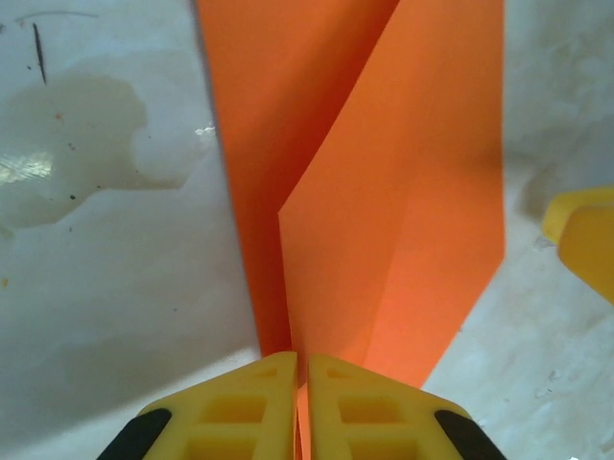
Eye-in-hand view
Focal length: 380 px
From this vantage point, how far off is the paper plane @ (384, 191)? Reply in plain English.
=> Roughly 11 cm from the viewpoint.
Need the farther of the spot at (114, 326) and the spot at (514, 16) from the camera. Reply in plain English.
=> Looks like the spot at (514, 16).
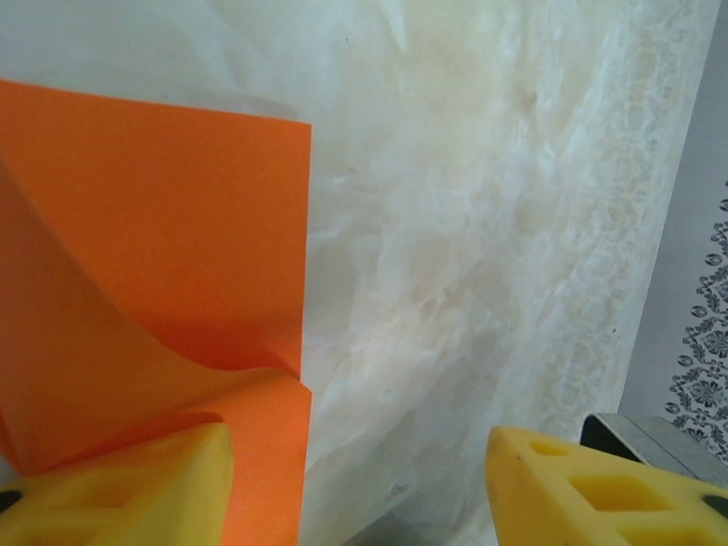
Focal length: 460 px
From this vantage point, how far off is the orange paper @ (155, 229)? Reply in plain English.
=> Roughly 8 cm from the viewpoint.
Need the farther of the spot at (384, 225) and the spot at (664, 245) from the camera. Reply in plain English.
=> Looks like the spot at (664, 245).
